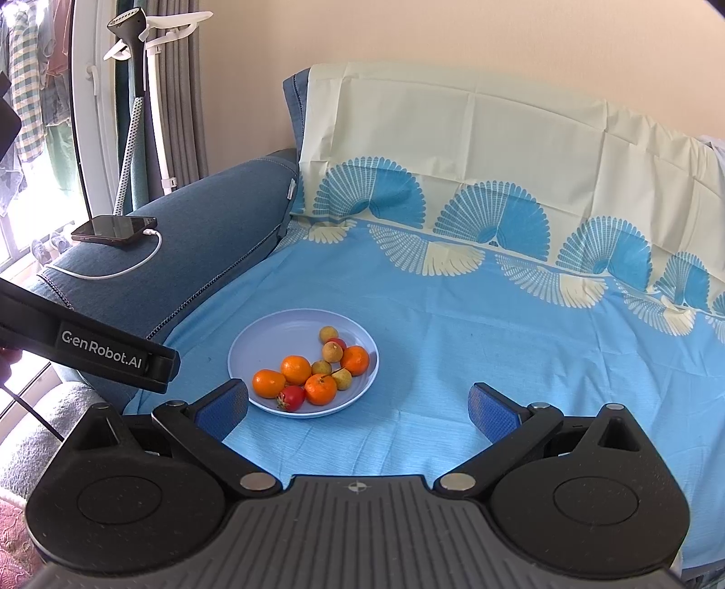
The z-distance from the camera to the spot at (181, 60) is 76.8 centimetres.
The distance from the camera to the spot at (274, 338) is 47.9 centimetres.
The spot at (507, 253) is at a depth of 72.1 centimetres.
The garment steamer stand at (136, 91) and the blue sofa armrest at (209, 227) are 53.7 centimetres apart.
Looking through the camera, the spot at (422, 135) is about 67.9 centimetres away.
